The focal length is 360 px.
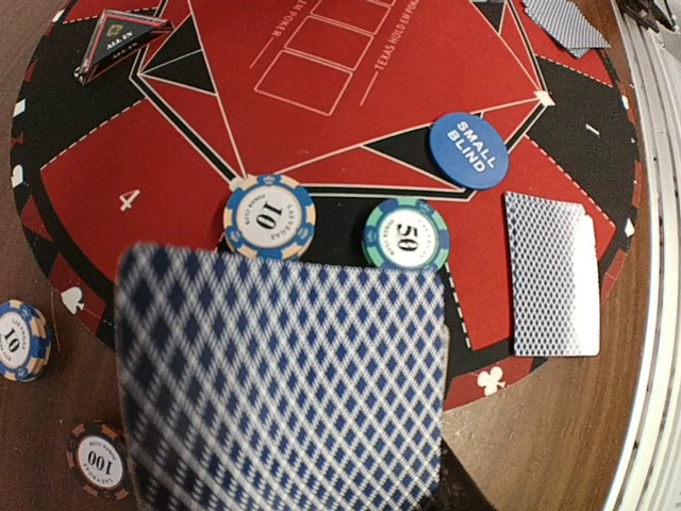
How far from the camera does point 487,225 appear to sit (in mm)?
178

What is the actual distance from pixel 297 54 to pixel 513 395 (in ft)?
0.735

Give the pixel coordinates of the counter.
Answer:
(43, 405)

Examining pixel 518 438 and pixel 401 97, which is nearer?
pixel 518 438

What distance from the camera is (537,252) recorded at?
0.582ft

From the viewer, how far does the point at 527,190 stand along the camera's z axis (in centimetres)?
18.6

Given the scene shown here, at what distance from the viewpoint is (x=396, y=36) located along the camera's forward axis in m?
0.197

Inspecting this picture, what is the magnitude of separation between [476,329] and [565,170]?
122mm

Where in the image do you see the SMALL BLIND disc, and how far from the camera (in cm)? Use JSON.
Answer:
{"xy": [470, 149], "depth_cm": 18.2}

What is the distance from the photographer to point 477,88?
0.645ft

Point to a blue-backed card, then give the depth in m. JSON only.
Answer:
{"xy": [282, 383], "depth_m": 0.049}

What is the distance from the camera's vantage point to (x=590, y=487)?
0.523 ft

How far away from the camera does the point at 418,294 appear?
0.214ft

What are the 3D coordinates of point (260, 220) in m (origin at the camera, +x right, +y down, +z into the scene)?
(-0.038, -0.019, 0.149)

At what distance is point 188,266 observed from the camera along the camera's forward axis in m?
0.042

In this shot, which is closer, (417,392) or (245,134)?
(417,392)

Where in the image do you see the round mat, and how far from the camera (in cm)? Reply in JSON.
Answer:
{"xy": [149, 149], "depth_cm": 16.2}

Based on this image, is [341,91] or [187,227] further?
[341,91]

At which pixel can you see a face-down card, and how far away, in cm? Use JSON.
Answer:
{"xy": [550, 274], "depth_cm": 17.6}

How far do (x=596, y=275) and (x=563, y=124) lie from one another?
105 mm

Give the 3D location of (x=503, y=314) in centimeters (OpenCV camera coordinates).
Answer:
(7.8, 2.4, 16.9)

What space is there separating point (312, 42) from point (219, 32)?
6.0 cm
